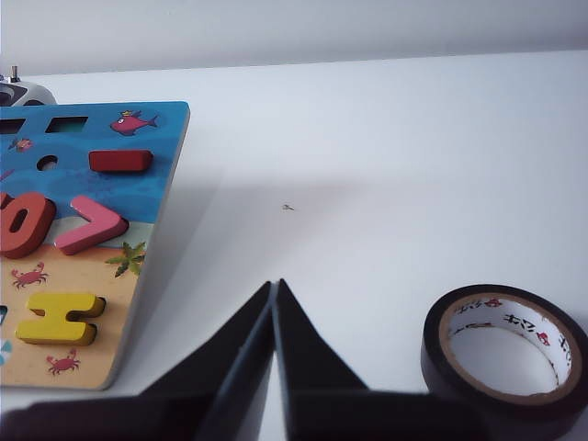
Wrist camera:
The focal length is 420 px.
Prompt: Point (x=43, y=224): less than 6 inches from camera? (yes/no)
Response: No

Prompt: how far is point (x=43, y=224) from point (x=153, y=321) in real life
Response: Approximately 8.0 centimeters

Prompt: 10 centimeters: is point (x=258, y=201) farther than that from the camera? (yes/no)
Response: Yes

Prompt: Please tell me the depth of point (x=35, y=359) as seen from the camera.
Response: Approximately 19.3 centimeters

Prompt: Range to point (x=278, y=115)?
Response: Approximately 42.1 centimeters

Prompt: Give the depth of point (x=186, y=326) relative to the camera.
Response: Approximately 21.7 centimeters

